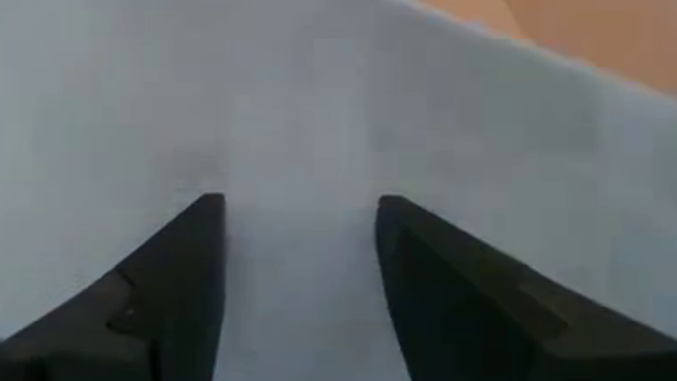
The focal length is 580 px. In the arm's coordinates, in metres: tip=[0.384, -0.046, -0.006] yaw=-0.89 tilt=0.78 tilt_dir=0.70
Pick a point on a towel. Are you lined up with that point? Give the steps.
Towel: pixel (293, 166)
Going straight down, the gripper lands at: (308, 233)
Gap right in the picture ≈ -0.002 m
Gap up in the picture ≈ 0.013 m
Picture right, in the arm's axes = (cos(yaw), sin(yaw)) = (cos(-0.89), sin(-0.89)) = (0.629, -0.777)
Picture up, in the arm's axes = (-sin(yaw), cos(yaw)) = (0.777, 0.629)
Move = gap right · picture right + gap up · picture up = -0.002 · (0.629, -0.777) + 0.013 · (0.777, 0.629) = (0.009, 0.010) m
Target = tip + move = (0.384, -0.046) + (0.009, 0.010) = (0.393, -0.036) m
Length of the move = √(0.009² + 0.010²) = 0.013 m
Lined up (within 0.02 m)? 0.013 < 0.02, so yes
